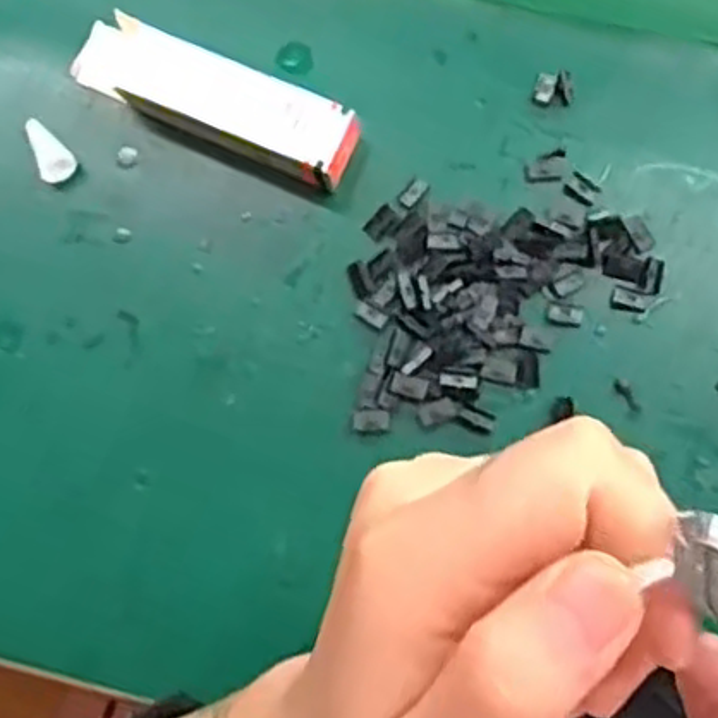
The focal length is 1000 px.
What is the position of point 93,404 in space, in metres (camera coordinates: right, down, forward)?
(-0.103, 0.016, 0.404)

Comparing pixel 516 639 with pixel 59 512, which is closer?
pixel 516 639

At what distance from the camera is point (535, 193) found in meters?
0.394

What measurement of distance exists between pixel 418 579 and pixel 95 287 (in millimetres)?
260

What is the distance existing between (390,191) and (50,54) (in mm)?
158

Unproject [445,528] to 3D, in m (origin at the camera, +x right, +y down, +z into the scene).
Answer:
(0.016, 0.030, 0.187)

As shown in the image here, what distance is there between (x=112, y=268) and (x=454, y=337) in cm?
14.2

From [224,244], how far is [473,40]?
134 millimetres

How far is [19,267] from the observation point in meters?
0.412

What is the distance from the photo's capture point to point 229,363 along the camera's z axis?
402mm

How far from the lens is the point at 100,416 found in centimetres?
40.4

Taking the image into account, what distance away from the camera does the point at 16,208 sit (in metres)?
0.413

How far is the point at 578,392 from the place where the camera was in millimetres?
388

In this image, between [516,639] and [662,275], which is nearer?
[516,639]

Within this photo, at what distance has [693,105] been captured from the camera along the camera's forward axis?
394mm

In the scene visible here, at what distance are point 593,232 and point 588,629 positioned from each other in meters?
0.244

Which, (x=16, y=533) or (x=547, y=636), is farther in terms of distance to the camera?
(x=16, y=533)

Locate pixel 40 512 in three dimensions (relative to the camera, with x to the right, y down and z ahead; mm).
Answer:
(-120, 56, 398)

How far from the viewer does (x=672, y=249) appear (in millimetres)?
390

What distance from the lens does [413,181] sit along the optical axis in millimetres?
399

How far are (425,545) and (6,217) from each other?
290mm
